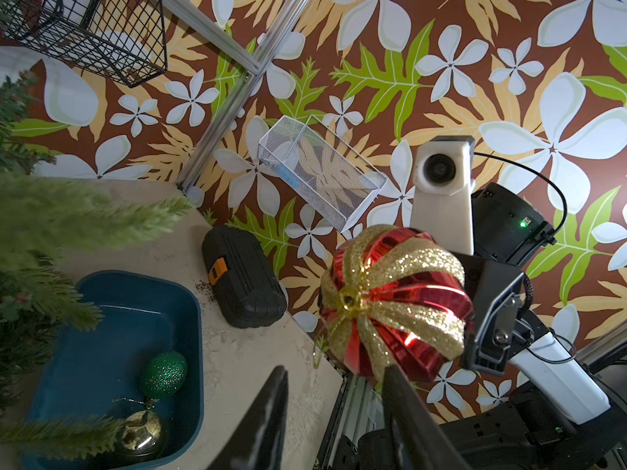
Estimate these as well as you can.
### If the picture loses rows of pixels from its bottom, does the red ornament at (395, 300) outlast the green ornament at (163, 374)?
Yes.

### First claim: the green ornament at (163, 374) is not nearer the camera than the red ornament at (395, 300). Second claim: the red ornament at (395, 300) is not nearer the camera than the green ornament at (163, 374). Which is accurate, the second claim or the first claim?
The first claim.

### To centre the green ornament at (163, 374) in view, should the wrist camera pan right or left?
Left.

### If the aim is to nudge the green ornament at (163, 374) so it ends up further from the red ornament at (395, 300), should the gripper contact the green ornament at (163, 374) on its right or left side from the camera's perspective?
Right.

